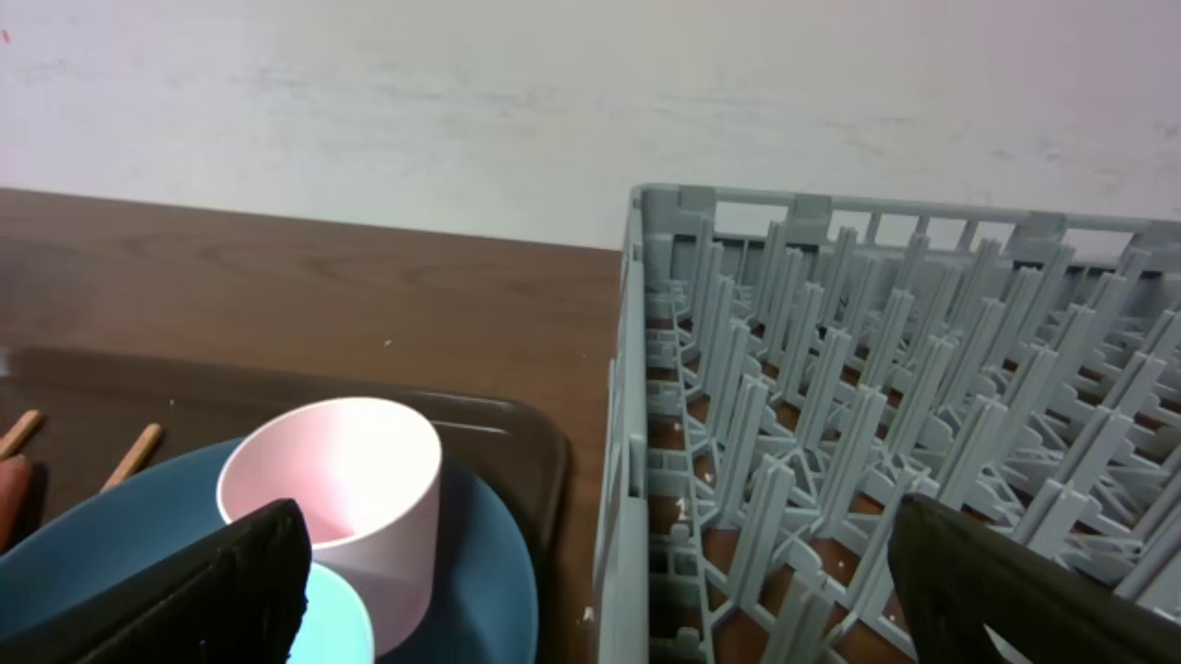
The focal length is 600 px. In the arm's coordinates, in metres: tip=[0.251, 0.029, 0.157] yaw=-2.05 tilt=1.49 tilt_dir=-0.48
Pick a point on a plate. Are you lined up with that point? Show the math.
Plate: pixel (154, 515)
Where the gripper would land if lowered vertically: below the image
Error right in the image ≈ -0.181 m
Error up in the image ≈ 0.114 m
Image right, in the arm's axes = (cos(yaw), sin(yaw)) = (cos(-2.05), sin(-2.05)) = (-0.461, -0.887)
Image up, in the arm's axes = (-sin(yaw), cos(yaw)) = (0.887, -0.461)
Move = error right × image right + error up × image up = -0.181 × (-0.461, -0.887) + 0.114 × (0.887, -0.461) = (0.185, 0.108) m
New position = tip + move = (0.251, 0.029) + (0.185, 0.108) = (0.436, 0.137) m
Distance to move = √(0.185² + 0.108²) = 0.214 m
Lined up (within 0.02 m)? 0.214 ≥ 0.02, so no
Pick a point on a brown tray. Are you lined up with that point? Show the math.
Brown tray: pixel (100, 395)
Where the gripper would land if lowered vertically: below the image
Error right in the image ≈ -0.301 m
Error up in the image ≈ 0.237 m
Image right, in the arm's axes = (cos(yaw), sin(yaw)) = (cos(-2.05), sin(-2.05)) = (-0.461, -0.887)
Image up, in the arm's axes = (-sin(yaw), cos(yaw)) = (0.887, -0.461)
Move = error right × image right + error up × image up = -0.301 × (-0.461, -0.887) + 0.237 × (0.887, -0.461) = (0.349, 0.158) m
New position = tip + move = (0.251, 0.029) + (0.349, 0.158) = (0.600, 0.187) m
Distance to move = √(0.349² + 0.158²) = 0.383 m
Lined up (within 0.02 m)? 0.383 ≥ 0.02, so no
